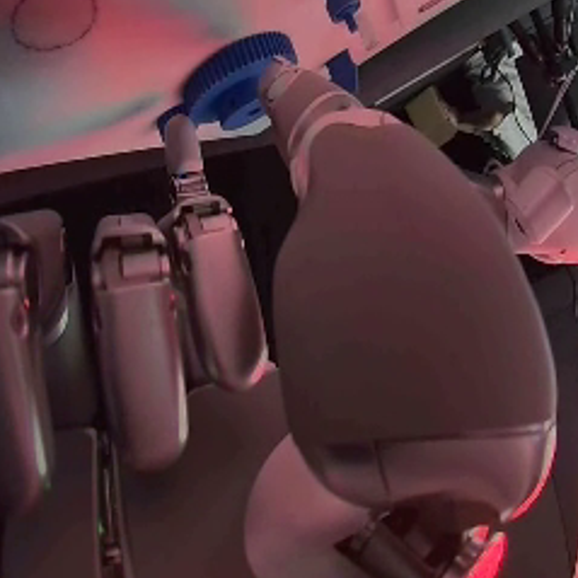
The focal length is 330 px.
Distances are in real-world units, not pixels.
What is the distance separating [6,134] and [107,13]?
0.197 ft

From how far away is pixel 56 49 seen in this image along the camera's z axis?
6.7 centimetres

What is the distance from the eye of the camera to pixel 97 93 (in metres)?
0.100

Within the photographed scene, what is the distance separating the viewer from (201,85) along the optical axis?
0.126 metres

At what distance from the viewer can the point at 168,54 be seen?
0.334 feet

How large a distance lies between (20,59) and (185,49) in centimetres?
6.2

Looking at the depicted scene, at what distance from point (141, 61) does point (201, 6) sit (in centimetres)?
2.9

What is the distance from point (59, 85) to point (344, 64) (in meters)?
0.180

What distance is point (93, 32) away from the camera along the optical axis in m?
0.069

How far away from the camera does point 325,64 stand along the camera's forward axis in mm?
205

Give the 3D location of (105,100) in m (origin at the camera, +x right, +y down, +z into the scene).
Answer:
(-0.074, -0.057, 0.107)

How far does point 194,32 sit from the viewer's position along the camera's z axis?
9.8 cm

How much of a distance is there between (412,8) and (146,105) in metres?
0.155

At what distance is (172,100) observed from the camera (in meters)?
0.141

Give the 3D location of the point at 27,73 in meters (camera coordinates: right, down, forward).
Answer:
(-0.078, -0.046, 0.067)

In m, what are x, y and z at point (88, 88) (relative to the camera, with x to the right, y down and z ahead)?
(-0.073, -0.054, 0.093)

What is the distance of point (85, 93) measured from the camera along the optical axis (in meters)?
0.095
